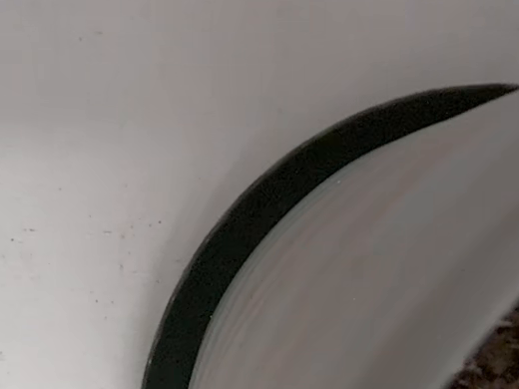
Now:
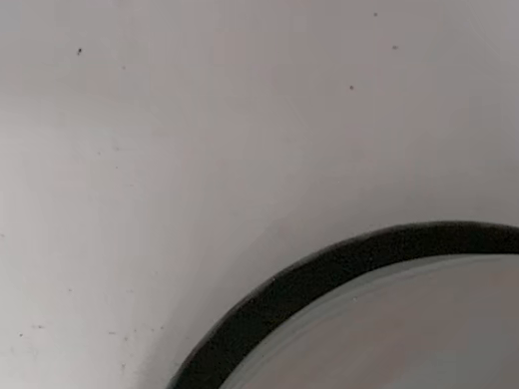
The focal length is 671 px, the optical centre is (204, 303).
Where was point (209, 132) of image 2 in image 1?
[196, 8]
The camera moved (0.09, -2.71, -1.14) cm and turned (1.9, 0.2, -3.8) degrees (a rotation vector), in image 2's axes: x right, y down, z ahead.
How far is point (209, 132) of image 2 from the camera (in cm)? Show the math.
Same point in image 1: (196, 8)
Lens distortion: small, but non-square pixels can throw off triangulation
Depth ≈ 23.5 cm
